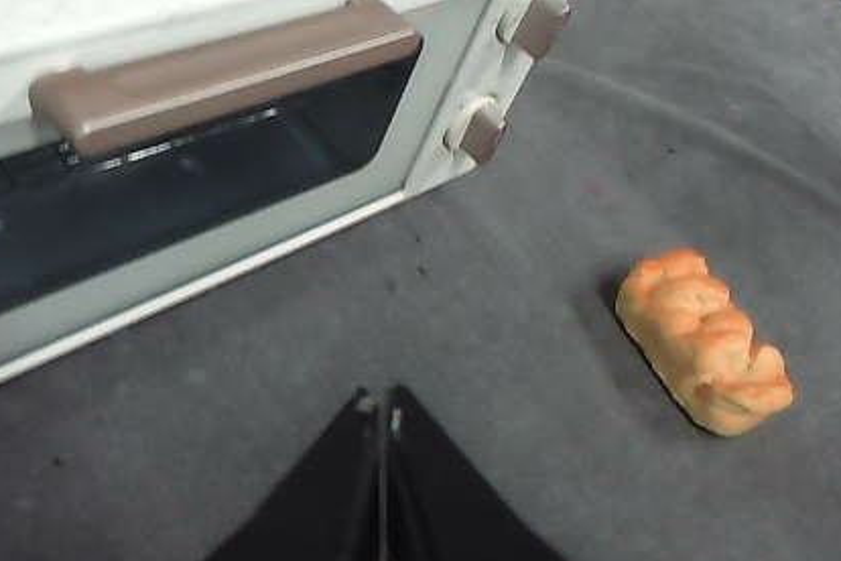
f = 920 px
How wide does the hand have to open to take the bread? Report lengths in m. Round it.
0.06 meters
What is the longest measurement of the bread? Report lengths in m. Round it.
0.11 meters
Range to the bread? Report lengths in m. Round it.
0.49 meters
